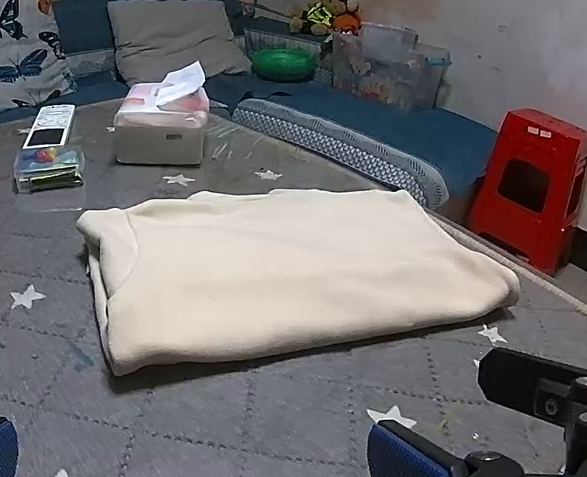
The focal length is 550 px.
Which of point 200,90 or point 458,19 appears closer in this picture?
point 200,90

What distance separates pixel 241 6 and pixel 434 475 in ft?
9.168

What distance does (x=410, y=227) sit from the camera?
0.418m

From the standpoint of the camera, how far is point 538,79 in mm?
1880

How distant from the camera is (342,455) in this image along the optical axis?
246 millimetres

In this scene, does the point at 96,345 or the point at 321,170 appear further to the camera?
the point at 321,170

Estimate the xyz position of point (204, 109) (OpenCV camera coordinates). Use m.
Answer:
(-0.089, -0.134, 0.550)

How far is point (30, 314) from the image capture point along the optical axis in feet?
0.989

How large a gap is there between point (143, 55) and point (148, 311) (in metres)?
2.129

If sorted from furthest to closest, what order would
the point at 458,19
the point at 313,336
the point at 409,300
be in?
the point at 458,19 > the point at 409,300 > the point at 313,336

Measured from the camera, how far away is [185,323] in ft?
0.923

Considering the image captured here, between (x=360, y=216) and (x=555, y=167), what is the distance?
57.84 inches

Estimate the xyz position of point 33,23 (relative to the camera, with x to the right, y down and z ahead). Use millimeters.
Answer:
(-950, -852, 1802)

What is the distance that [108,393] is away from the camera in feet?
0.847

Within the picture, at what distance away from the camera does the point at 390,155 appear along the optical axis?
63.12 inches

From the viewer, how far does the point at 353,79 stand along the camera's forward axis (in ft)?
7.051

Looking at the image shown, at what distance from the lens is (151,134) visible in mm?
509

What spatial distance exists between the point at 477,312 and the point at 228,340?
0.576 ft

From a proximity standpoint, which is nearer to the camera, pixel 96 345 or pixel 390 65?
pixel 96 345

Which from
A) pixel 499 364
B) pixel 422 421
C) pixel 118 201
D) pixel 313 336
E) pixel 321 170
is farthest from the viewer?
pixel 321 170

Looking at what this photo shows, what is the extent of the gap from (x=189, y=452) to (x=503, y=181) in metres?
1.745

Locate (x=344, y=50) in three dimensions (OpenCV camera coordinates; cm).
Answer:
(23.0, -76.8, 214.6)

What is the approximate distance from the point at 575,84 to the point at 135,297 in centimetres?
198.0
